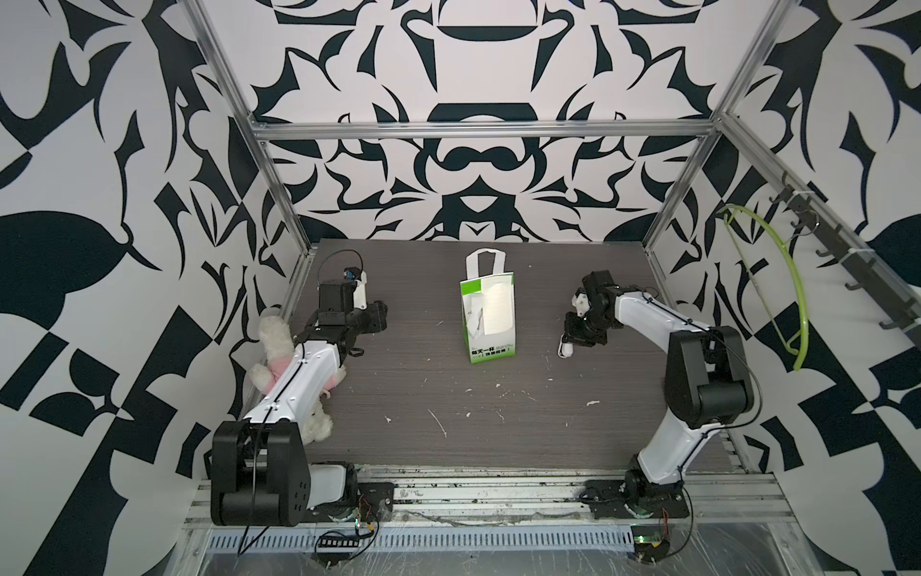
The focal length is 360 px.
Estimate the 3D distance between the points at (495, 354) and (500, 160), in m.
0.543
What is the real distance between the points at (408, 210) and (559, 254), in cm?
52.3
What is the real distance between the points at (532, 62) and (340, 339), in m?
0.741
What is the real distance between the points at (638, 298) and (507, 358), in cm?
38.3
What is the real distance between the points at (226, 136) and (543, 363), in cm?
97.1
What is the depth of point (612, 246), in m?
1.241
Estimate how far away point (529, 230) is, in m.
1.242
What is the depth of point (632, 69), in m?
0.850
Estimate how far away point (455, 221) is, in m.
1.210
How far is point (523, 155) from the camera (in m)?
1.028
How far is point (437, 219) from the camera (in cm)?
119.5
